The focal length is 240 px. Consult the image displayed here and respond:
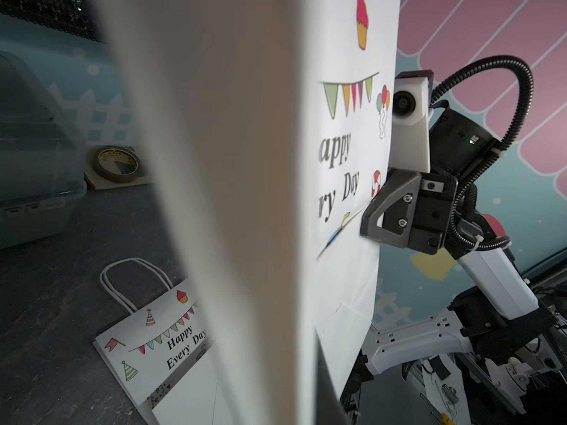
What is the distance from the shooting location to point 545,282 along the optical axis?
1.812ft

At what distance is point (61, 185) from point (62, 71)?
9.86 inches

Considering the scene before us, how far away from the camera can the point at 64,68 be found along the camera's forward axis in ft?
1.53

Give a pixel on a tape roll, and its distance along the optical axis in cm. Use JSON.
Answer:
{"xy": [117, 164], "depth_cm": 63.1}

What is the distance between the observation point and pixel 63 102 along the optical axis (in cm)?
50.4

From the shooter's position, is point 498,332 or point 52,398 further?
point 498,332

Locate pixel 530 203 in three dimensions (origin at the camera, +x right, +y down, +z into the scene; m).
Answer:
(0.606, -0.022, 0.551)

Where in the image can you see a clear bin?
[13,154]

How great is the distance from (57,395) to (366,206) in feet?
1.48

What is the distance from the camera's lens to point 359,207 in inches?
6.15

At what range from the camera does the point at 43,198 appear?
1.187 ft

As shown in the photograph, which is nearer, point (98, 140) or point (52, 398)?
point (52, 398)

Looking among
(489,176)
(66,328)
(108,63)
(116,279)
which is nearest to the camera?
(66,328)

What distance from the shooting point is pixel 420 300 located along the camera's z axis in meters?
0.73

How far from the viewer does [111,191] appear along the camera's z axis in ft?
1.90

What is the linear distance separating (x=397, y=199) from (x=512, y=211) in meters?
0.62

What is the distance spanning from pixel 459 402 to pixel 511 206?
712 mm

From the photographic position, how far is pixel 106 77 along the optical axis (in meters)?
0.53

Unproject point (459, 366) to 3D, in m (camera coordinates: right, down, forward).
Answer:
(0.056, 0.046, 0.074)
